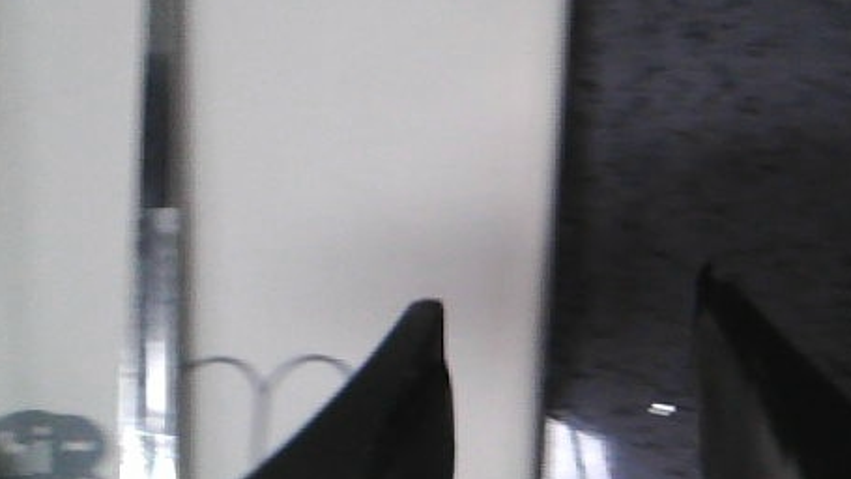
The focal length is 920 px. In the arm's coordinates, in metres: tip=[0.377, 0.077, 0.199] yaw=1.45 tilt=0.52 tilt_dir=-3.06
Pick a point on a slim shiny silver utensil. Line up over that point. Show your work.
Slim shiny silver utensil: pixel (152, 395)
Going straight down, the gripper lands at: (620, 313)
Error right in the image ≈ -0.105 m
Error up in the image ≈ -0.017 m
Image right, in the arm's axes = (cos(yaw), sin(yaw)) = (cos(1.45), sin(1.45)) = (0.121, 0.993)
Image up, in the arm's axes = (-sin(yaw), cos(yaw)) = (-0.993, 0.121)
Move = error right × image right + error up × image up = -0.105 × (0.121, 0.993) + (-0.017) × (-0.993, 0.121) = (0.004, -0.106) m
New position = tip + move = (0.377, 0.077) + (0.004, -0.106) = (0.381, -0.029) m
Distance to move = √(0.004² + (-0.106)²) = 0.106 m
Lined up to begin with (within 0.02 m)? 0.106 ≥ 0.02, so no
